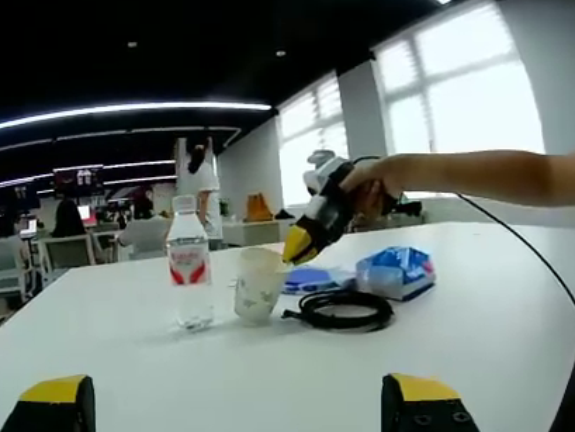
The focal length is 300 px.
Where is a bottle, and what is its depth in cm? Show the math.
Location: (186, 241)
Opposite edges: (168, 265), (209, 260)
Size in the image = sqrt((209 - 168)^2 + (265 - 260)^2) = 41 px
Real size ≈ 5.4 cm
Depth = focal length * real size / size in the image = 300 * 5.4 / 41 = 39.5 cm
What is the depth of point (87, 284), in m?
0.713
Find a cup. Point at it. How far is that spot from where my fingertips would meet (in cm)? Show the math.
Where the fingertips would meet: pixel (240, 354), depth ≈ 12.4 cm
Cup: pixel (265, 270), depth ≈ 37.7 cm
Forward = object depth - fingertip depth = 37.7 - 12.4 = 25.3 cm
Right of the fingertips ≈ 2.7 cm
Down from the fingertips ≈ -1.1 cm
Straight-line distance = sqrt(forward^2 + right^2 + down^2) = sqrt(25.3^2 + 2.7^2 + (-1.1)^2) = 25.5 cm
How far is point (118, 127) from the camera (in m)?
4.787
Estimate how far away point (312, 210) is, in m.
0.394
